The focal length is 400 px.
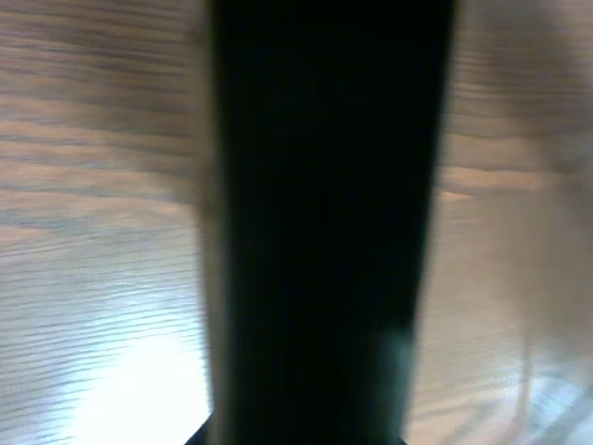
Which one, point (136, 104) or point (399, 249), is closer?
point (136, 104)

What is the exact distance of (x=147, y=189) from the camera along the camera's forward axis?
0.226 meters

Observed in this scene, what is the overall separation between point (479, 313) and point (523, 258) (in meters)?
0.064

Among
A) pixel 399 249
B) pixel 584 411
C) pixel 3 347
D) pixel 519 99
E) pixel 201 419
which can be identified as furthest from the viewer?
pixel 584 411

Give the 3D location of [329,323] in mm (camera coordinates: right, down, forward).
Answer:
(21, 64, 257)

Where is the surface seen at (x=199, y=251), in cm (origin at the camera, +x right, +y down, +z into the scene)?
(-5.6, 1.7, 23.4)

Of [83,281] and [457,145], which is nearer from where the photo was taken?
[83,281]

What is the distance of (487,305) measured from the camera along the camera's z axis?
1.091 ft

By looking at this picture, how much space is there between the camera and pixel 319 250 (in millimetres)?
255

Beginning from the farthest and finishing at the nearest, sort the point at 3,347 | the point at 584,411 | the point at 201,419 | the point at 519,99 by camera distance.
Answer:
1. the point at 584,411
2. the point at 519,99
3. the point at 201,419
4. the point at 3,347

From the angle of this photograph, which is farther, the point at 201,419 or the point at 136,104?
the point at 201,419

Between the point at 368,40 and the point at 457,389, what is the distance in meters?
0.279

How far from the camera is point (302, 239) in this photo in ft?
0.822

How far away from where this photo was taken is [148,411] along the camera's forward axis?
0.236 metres

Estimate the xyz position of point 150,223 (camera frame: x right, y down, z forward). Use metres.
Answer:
(-0.083, 0.000, 0.228)

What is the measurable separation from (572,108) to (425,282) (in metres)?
0.216

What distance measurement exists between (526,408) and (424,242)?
207 millimetres

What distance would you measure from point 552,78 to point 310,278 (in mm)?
280

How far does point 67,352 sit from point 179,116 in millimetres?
143

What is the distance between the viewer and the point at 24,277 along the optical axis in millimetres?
206

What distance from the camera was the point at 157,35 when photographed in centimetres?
22.1

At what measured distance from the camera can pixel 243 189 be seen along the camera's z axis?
23.6cm

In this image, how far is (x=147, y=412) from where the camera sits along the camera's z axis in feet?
0.772
